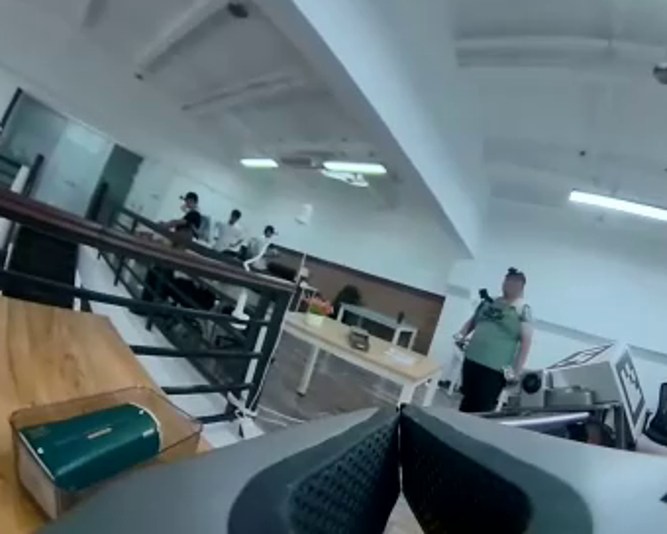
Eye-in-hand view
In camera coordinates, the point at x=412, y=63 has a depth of 84.1 in.
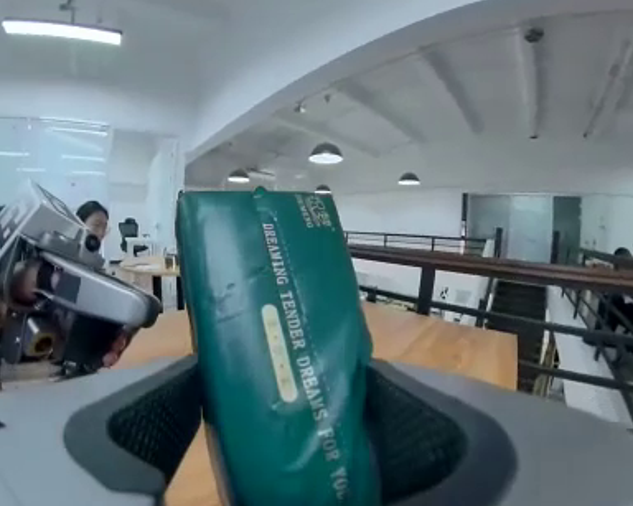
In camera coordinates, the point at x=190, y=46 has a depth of 109.8 in.
